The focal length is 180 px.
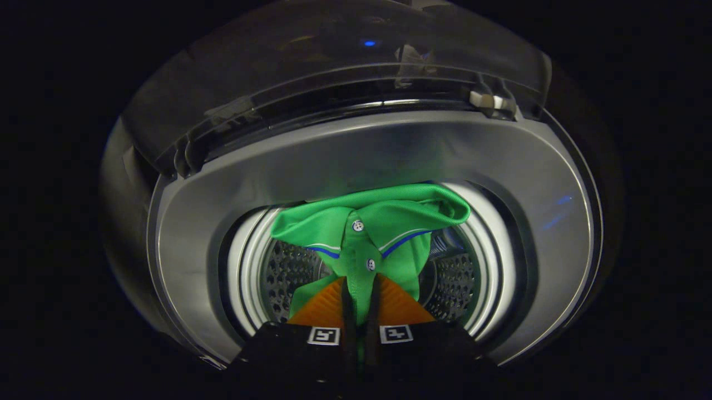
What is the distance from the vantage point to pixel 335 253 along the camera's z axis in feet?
0.452

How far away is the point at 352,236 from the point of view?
13.5cm

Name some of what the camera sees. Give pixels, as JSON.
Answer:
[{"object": "drum", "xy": [286, 272]}, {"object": "green shirt", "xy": [372, 221]}, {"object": "washing machine", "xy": [183, 233]}]
